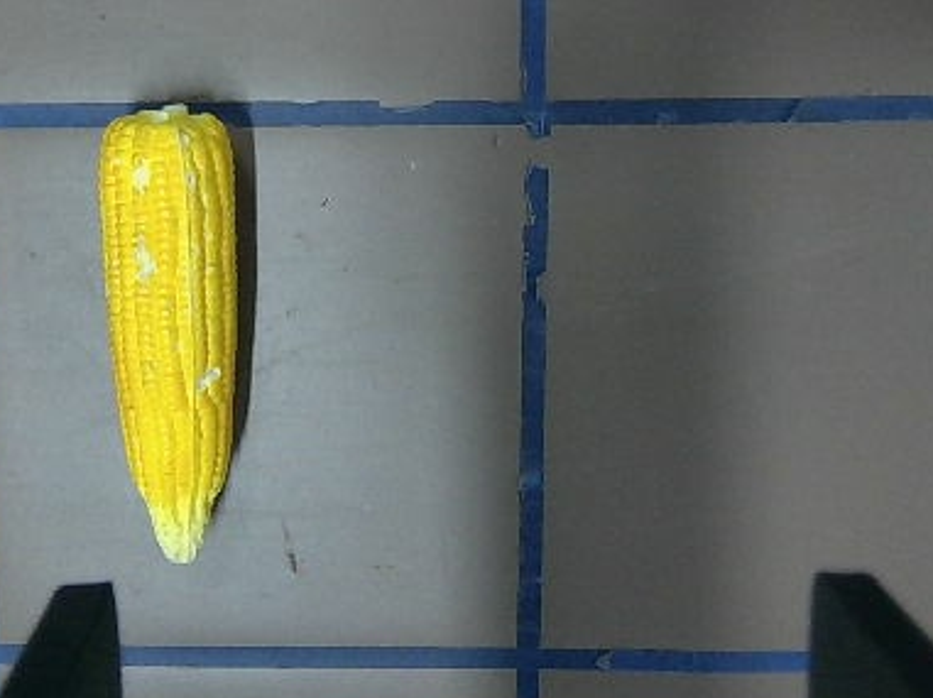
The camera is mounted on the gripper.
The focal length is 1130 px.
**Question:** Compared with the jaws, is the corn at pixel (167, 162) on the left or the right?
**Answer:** Left, as far as I can tell.

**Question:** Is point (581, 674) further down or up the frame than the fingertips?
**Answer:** In the frame, point (581, 674) appears further down.

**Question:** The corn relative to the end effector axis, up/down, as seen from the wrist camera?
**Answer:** 4.3 cm up in the tool frame.

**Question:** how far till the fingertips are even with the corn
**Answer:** 26.4 cm along the approach axis.

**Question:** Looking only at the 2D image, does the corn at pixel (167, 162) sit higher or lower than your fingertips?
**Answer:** The corn at pixel (167, 162) is higher in the 2D image.

